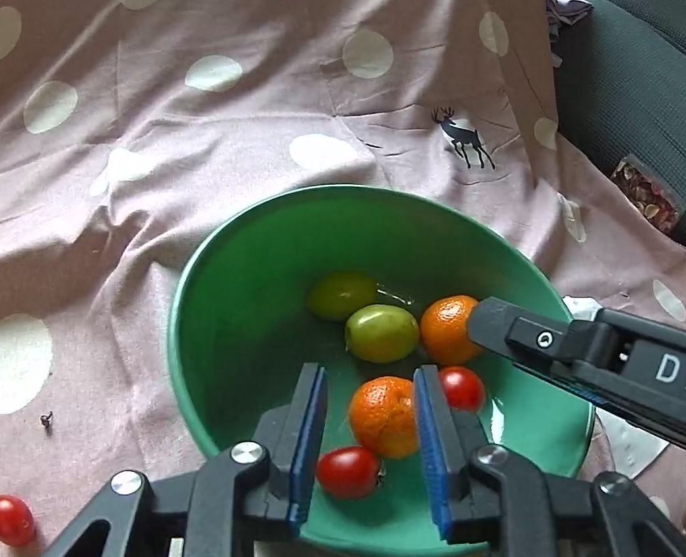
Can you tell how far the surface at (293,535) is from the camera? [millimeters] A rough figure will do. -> 69
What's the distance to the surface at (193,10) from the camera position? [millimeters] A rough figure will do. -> 405
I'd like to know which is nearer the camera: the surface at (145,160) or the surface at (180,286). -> surface at (180,286)
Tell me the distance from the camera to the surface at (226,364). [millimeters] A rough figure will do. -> 210
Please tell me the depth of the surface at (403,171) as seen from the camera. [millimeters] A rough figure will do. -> 404
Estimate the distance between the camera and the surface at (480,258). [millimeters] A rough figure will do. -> 242
